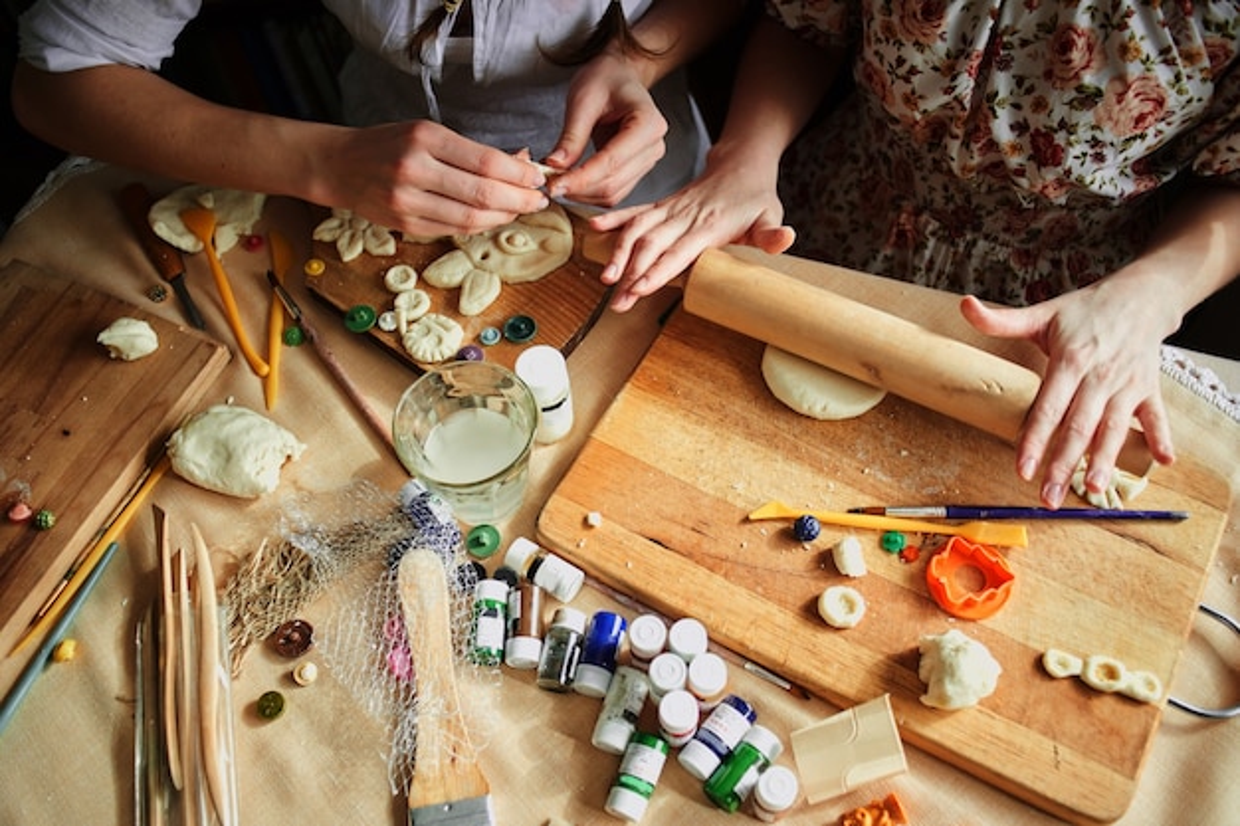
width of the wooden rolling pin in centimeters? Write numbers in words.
Four centimetres
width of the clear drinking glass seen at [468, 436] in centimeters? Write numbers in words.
Nine centimetres
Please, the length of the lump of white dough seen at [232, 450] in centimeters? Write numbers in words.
Eight centimetres
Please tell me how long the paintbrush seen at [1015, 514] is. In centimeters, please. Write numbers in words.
Twenty centimetres
